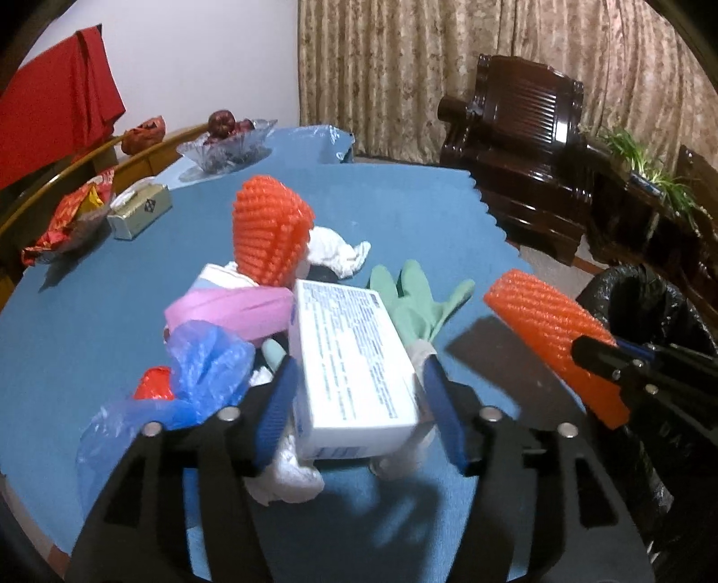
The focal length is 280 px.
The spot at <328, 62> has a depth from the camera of 66.9 inches.
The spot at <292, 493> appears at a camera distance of 4.4 inches.
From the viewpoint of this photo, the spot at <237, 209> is 8.1 inches away.
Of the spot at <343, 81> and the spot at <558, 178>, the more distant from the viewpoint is the spot at <343, 81>.
